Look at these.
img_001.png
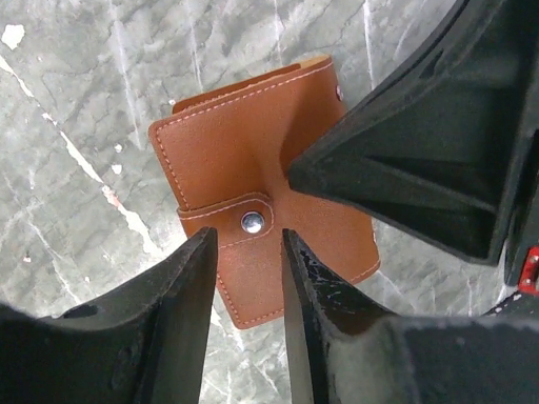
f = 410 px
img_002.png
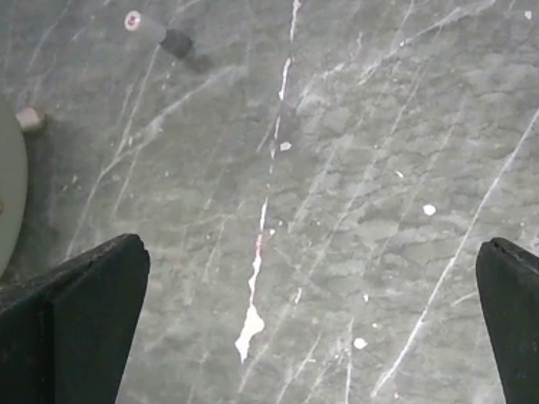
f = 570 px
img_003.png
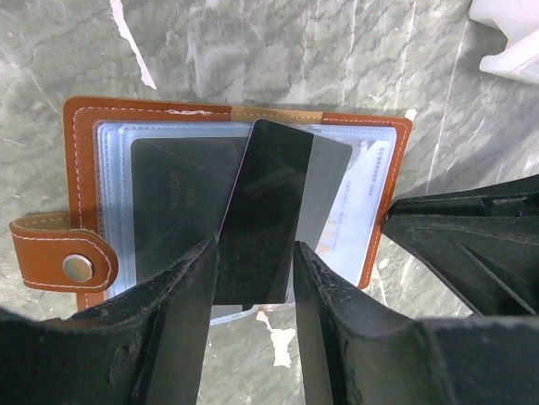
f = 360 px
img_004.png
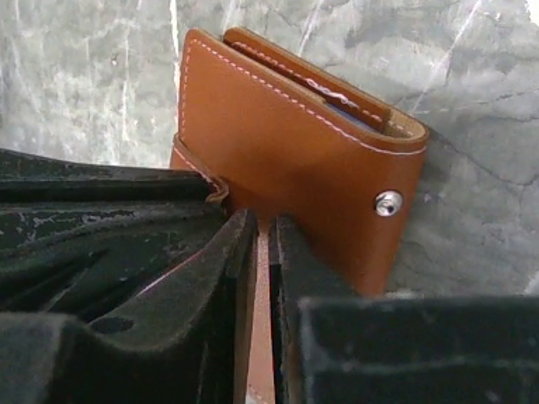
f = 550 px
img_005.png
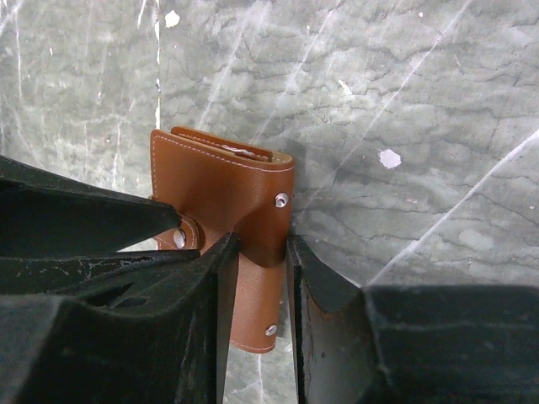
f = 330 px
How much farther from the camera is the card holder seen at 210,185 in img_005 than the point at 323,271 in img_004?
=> 48mm
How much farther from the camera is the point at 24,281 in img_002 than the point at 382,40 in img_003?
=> 356mm
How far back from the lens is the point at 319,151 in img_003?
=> 163mm
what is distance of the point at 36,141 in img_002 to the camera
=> 530mm
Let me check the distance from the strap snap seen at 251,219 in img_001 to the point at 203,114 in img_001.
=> 47mm
